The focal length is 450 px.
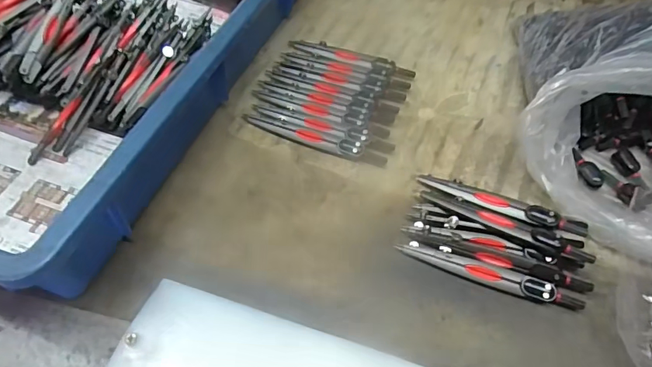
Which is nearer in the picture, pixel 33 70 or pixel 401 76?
pixel 33 70

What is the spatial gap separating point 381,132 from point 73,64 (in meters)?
0.26

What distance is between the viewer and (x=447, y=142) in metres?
0.41

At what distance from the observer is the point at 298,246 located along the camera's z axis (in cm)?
33.6

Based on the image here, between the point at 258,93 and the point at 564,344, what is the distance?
1.046 ft

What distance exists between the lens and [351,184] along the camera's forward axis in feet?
1.23

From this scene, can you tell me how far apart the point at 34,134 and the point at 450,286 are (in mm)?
352

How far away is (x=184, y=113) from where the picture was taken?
1.103 feet

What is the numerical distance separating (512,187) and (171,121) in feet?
0.91

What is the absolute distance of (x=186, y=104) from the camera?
1.092 ft

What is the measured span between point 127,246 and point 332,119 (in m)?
0.20

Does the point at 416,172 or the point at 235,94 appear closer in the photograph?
the point at 416,172

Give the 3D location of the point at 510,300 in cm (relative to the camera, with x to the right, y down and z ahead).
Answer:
(13.2, 8.3, 32.0)

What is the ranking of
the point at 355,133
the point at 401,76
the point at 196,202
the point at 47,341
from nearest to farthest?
the point at 47,341 → the point at 196,202 → the point at 355,133 → the point at 401,76

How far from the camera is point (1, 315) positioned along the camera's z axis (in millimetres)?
292

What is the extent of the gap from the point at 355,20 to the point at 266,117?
0.587 ft

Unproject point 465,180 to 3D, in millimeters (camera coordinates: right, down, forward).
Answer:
(118, -2, 380)

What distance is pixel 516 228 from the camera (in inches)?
13.04

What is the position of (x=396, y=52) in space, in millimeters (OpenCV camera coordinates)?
(74, -136, 466)

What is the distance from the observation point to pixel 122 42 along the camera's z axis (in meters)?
0.38

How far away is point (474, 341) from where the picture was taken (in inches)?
11.73

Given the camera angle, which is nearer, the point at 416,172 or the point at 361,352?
the point at 361,352

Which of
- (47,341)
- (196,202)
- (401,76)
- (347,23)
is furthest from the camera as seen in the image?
(347,23)
